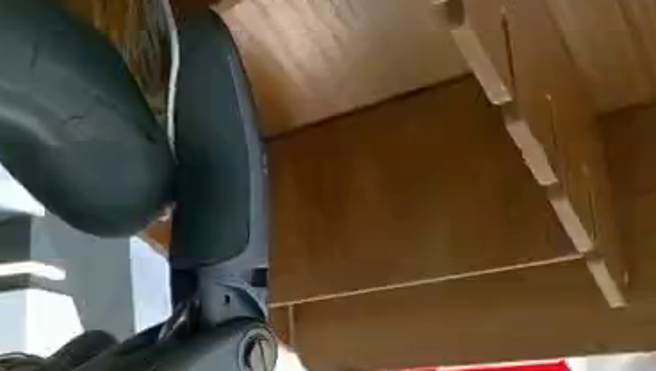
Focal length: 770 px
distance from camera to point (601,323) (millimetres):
240
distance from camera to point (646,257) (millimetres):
240
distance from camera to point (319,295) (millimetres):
240
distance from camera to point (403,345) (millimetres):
258
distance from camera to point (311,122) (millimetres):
252
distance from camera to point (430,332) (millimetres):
256
